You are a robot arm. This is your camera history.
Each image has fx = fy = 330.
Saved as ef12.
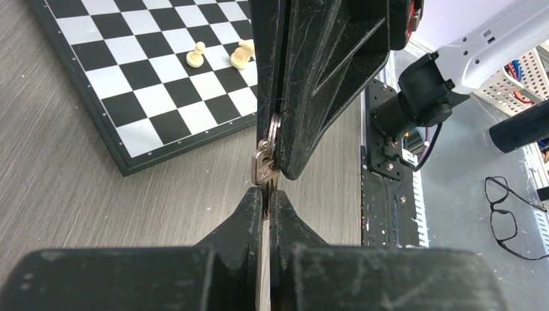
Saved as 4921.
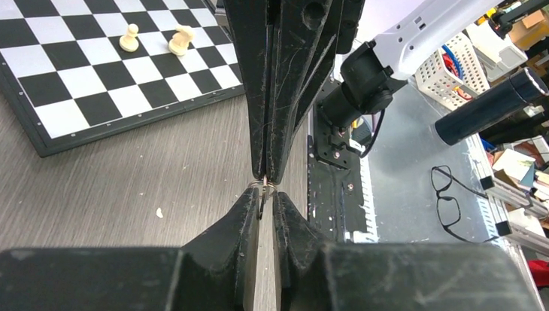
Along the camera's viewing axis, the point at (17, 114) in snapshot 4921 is 29 centimeters out.
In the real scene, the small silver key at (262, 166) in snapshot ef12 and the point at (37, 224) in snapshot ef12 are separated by 25 centimeters, point to point.
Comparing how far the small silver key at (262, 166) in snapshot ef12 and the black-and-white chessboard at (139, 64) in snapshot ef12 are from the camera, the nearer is the small silver key.
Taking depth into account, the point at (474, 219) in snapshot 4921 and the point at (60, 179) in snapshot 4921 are 73 centimeters apart.
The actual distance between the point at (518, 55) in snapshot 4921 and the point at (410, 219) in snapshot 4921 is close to 359 centimeters.
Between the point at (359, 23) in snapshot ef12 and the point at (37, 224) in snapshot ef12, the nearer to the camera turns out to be the point at (359, 23) in snapshot ef12.
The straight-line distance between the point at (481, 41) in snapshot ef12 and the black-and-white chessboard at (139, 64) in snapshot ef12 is 41 centimeters.
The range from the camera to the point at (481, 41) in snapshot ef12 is 40 centimeters.
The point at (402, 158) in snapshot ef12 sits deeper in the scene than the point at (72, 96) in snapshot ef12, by 21 centimeters.
